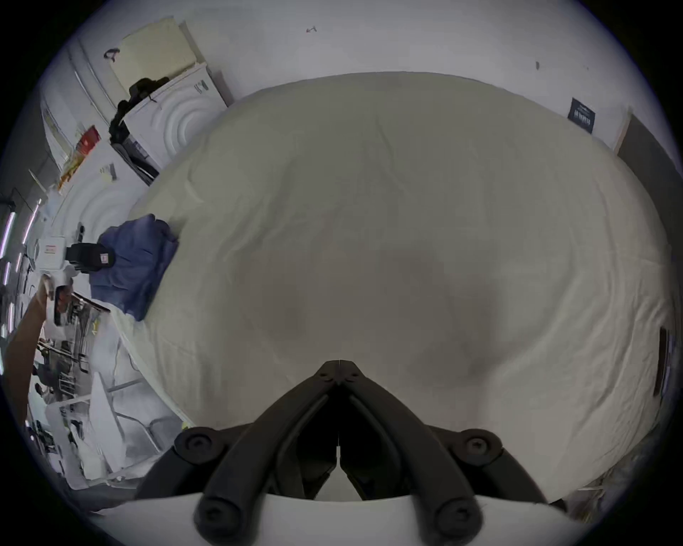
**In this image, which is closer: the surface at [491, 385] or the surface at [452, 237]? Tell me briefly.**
The surface at [491, 385] is closest.

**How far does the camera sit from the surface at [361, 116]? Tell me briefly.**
30.1cm from the camera.

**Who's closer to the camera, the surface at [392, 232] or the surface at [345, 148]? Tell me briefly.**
The surface at [392, 232], it seems.

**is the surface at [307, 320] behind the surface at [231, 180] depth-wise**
no

